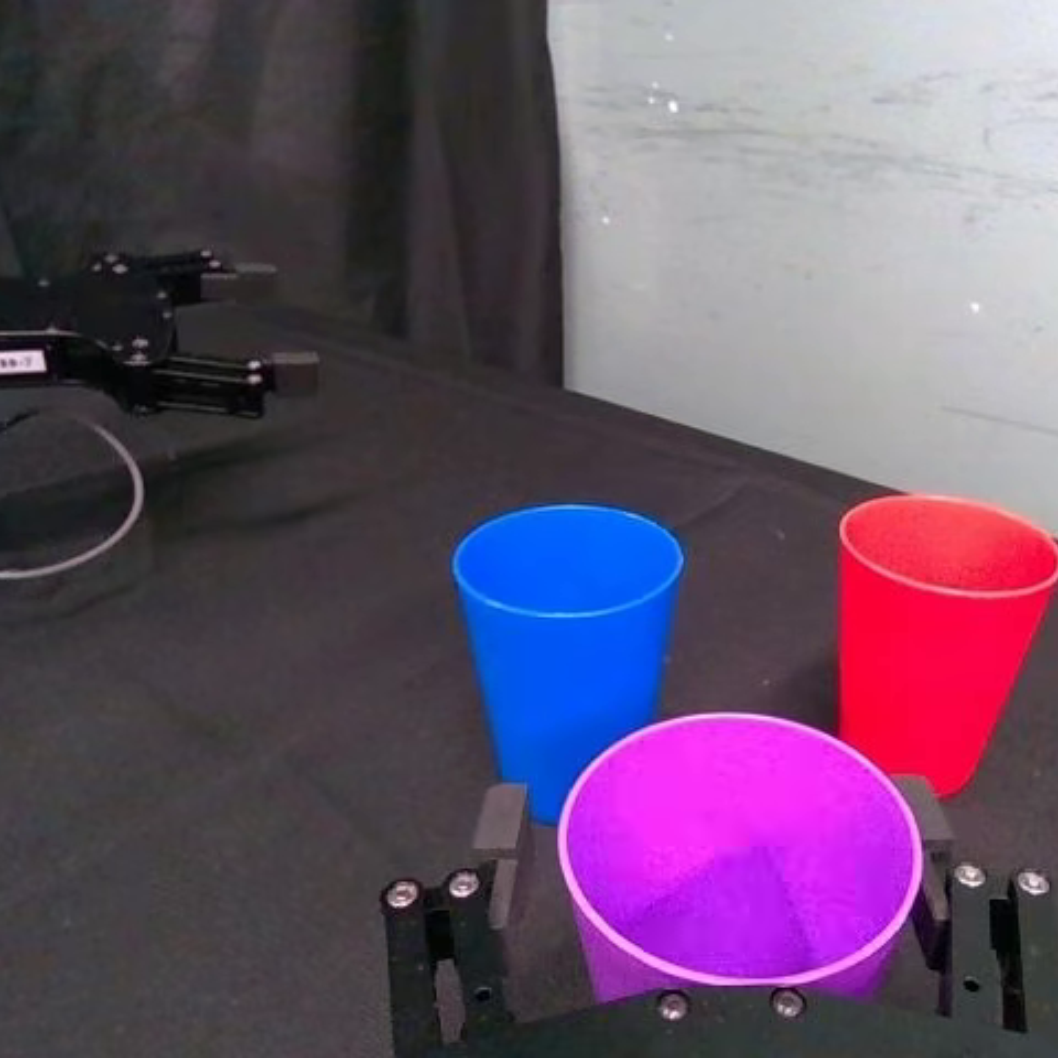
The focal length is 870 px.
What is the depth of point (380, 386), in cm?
62.2
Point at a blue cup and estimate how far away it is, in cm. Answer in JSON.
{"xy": [567, 638], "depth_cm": 21.8}
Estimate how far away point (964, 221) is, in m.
0.687
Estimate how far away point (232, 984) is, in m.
0.212
